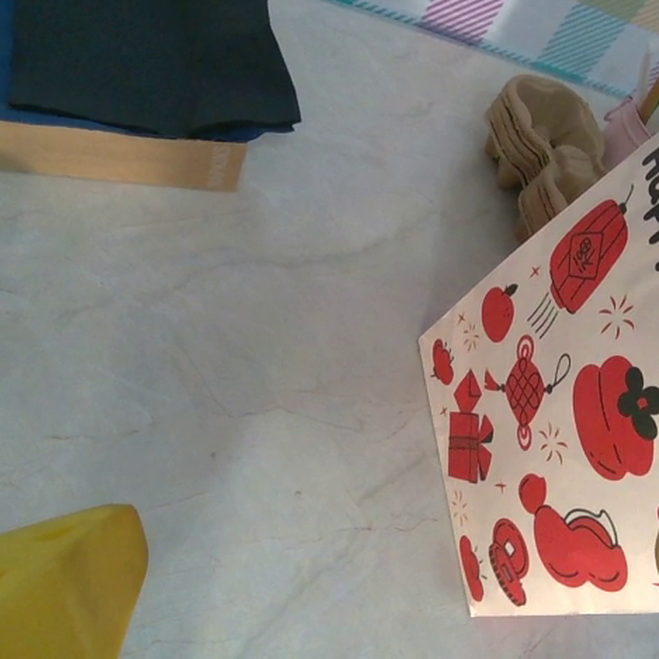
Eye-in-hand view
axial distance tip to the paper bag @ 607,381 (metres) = 0.152
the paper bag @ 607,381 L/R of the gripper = right
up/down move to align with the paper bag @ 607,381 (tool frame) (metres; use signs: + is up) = -0.066
